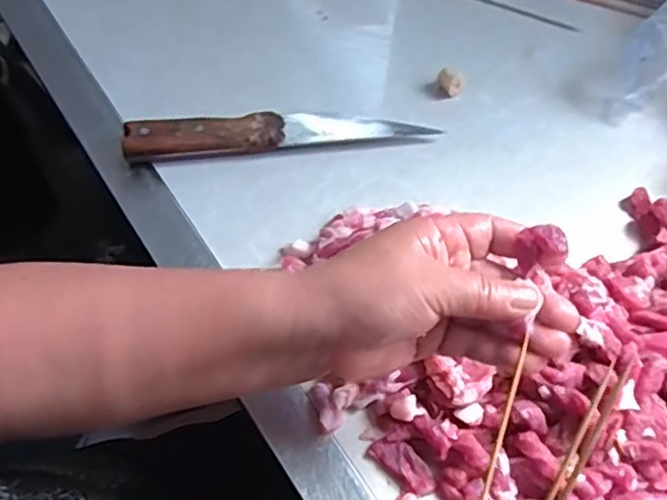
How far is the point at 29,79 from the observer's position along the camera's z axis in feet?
3.857

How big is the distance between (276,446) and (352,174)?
8.49 inches

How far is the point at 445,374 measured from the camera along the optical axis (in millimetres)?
398

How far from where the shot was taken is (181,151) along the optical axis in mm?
490

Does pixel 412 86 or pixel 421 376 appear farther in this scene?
pixel 412 86

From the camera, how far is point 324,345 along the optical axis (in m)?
0.316

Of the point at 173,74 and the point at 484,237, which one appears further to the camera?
the point at 173,74

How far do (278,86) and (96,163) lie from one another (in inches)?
6.31

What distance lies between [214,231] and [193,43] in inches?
7.54

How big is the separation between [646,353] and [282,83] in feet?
1.134

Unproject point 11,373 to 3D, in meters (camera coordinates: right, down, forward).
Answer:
(-0.152, 0.059, 0.301)

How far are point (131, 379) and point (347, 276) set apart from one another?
119 millimetres

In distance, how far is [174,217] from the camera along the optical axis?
48.1cm

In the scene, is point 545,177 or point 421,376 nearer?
point 421,376

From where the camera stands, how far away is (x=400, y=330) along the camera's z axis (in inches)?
12.37

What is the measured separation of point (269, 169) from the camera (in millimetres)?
503

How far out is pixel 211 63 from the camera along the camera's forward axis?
56.0 cm

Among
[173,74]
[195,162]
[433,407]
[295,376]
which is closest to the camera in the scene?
[295,376]

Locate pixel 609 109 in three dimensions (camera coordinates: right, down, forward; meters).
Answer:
(0.231, -0.117, 0.551)

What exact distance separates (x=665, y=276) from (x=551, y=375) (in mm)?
118

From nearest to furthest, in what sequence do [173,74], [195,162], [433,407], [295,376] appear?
[295,376] < [433,407] < [195,162] < [173,74]

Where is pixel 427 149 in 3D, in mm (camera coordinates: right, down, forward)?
(74, -79, 519)

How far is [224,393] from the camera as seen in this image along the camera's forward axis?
334mm
